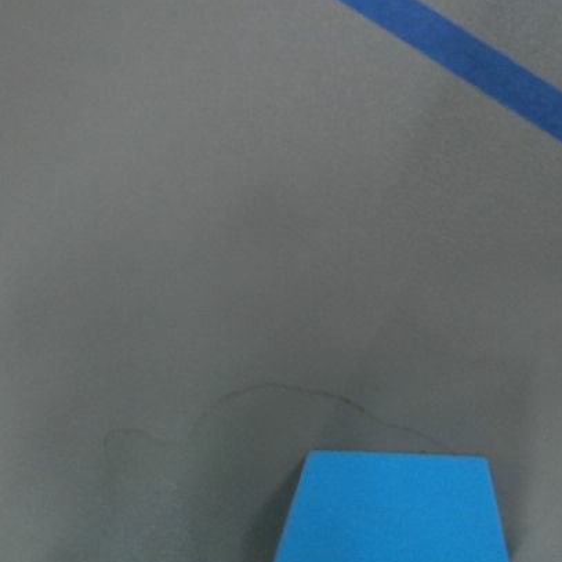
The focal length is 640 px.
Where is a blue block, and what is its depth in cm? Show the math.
Position in the image: (367, 512)
Endpoints: (290, 511), (496, 511)
Span in the image = 496 − 290 = 206 px
Physical span ≈ 4.7 cm
Depth = focal length × physical span / span in the image = 640 × 4.7 / 206 = 14.6 cm
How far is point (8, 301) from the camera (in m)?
0.181
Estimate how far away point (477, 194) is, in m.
0.162
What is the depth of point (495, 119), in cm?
15.9
